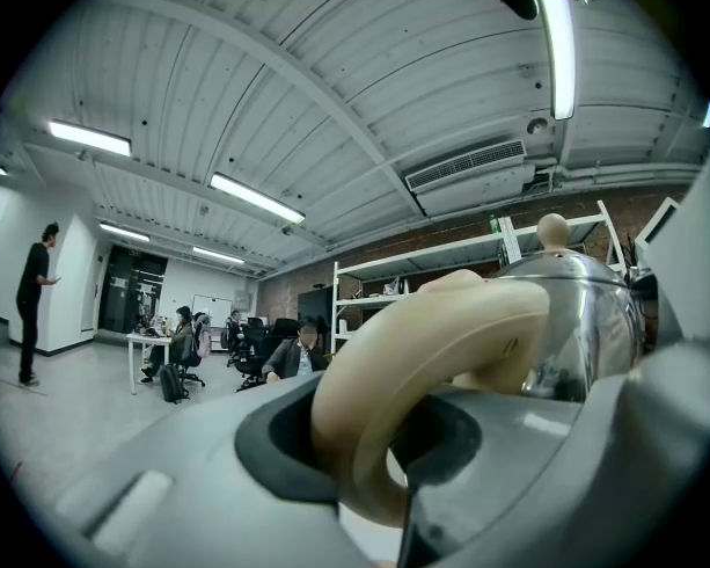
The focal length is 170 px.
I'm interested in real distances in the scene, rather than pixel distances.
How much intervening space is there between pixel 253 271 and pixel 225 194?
315.0 cm

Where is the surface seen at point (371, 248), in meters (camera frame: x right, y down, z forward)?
(0.266, -0.580, 2.820)

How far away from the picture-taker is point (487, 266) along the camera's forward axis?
1.679 m

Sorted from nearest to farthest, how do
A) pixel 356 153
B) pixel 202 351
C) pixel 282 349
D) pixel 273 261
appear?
pixel 282 349 → pixel 356 153 → pixel 202 351 → pixel 273 261

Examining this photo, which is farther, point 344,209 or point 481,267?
point 344,209

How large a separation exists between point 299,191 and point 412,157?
1.484 m

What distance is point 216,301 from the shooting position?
4151 mm

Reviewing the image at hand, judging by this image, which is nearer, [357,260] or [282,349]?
[282,349]

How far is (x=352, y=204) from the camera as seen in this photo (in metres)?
2.441

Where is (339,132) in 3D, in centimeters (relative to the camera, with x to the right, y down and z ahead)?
(-14.1, -143.1, 134.6)

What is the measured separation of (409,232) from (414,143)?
1224mm

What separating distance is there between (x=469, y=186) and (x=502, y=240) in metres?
0.721

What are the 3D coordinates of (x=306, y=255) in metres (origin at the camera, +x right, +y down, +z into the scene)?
(-1.158, -0.678, 4.048)

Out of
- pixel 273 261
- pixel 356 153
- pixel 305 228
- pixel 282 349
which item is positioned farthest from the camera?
pixel 273 261

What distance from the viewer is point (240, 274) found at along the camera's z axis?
4.627 m

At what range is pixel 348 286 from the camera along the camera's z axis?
295.4 centimetres

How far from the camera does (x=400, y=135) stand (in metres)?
1.343

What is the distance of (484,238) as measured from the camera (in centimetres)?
123.9

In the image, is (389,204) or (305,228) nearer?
(389,204)

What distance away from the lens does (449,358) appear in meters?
0.066

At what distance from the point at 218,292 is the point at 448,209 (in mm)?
5694

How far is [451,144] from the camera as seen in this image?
53.07 inches

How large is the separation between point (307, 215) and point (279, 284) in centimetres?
255.9
